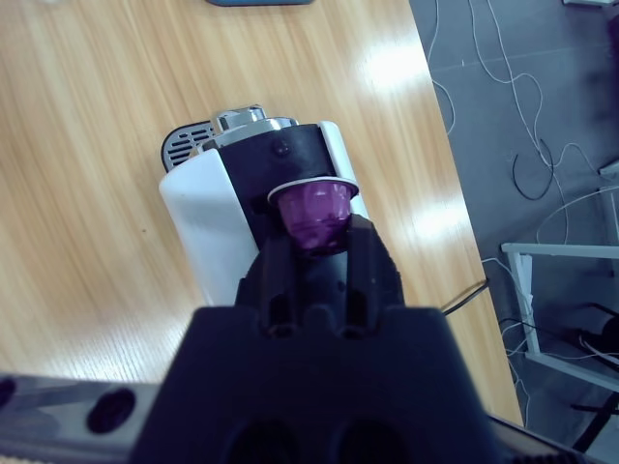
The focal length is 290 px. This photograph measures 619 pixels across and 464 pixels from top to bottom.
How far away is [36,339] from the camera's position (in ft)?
0.84

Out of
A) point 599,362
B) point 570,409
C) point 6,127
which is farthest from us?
point 570,409

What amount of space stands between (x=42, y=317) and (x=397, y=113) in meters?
0.48

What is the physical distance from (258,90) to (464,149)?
59.43 inches

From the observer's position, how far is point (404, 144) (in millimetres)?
424

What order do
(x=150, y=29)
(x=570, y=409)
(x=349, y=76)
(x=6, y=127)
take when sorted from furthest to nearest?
(x=570, y=409), (x=349, y=76), (x=150, y=29), (x=6, y=127)

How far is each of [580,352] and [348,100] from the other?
258.1cm

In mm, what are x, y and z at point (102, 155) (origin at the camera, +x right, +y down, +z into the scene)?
(-209, -87, 276)

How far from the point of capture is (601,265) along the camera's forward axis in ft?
6.85

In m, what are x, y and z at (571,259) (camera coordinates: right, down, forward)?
(1.719, 0.100, 1.920)

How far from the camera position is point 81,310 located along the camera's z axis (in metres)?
0.27

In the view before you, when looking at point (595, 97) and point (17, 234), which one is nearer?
point (17, 234)

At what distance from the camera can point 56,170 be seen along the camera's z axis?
0.26 metres

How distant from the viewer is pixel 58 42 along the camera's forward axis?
259 millimetres

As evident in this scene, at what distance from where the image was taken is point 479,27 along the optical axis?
62.31 inches

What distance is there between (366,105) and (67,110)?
33.7 centimetres

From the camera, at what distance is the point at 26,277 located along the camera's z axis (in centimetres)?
25.3

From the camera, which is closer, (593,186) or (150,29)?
(150,29)

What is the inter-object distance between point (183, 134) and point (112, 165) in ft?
0.25

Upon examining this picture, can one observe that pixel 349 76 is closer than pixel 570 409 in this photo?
Yes

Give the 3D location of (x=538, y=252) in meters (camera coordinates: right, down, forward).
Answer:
(1.147, 0.041, 1.482)

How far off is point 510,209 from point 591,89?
1393 millimetres

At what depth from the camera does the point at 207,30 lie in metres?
0.31
